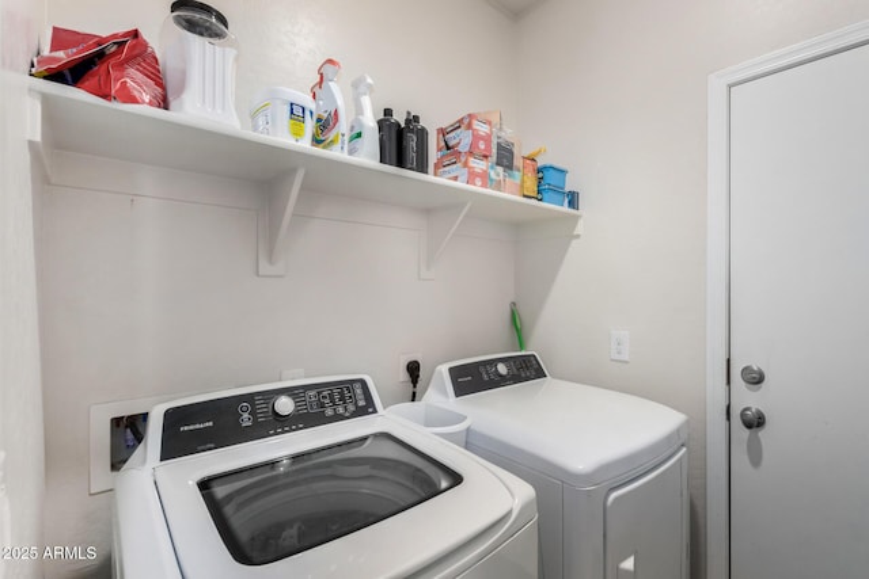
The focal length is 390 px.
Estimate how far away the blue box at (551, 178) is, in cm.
173.8
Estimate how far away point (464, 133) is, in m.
1.426
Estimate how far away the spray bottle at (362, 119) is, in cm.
120.1
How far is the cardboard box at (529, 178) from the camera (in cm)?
165.0
